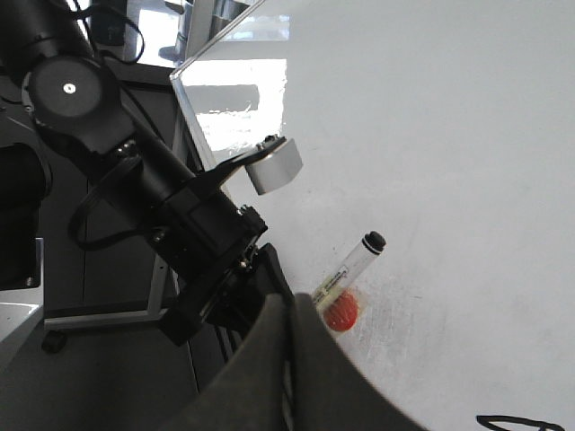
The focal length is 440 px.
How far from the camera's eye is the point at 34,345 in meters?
1.239

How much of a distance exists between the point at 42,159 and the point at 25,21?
206 millimetres

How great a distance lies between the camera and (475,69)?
0.443m

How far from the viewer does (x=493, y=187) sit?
37.7 centimetres

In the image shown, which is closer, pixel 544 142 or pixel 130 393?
pixel 544 142

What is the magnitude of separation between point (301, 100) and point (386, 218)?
0.244 m

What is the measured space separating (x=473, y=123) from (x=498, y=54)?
78mm

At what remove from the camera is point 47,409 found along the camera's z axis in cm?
111.2

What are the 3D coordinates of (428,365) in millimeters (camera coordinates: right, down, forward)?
(103, 120, 332)

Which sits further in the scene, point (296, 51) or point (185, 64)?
point (185, 64)

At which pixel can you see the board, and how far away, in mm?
(449,134), 428 mm

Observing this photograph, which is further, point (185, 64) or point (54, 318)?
point (54, 318)

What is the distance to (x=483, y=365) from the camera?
1.027ft

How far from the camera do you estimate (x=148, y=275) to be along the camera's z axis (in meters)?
1.299

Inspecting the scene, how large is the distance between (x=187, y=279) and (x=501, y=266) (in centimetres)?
23.6

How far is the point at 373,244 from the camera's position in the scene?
0.313 m

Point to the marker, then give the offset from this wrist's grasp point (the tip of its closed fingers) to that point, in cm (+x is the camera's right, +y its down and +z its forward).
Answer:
(352, 268), offset (4.3, 1.2, 19.7)

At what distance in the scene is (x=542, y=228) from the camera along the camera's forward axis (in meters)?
0.338

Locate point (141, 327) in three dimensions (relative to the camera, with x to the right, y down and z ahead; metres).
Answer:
(-0.457, 0.370, 1.353)
